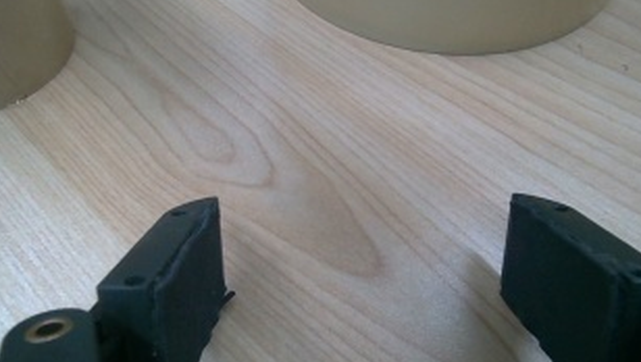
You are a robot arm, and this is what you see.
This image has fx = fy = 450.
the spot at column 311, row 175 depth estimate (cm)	12.1
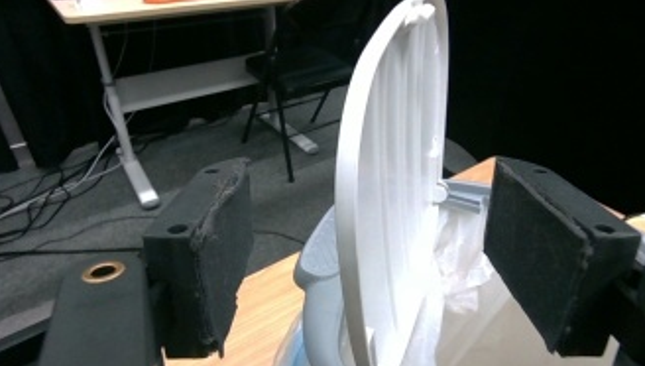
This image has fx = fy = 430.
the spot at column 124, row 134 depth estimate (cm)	188.2
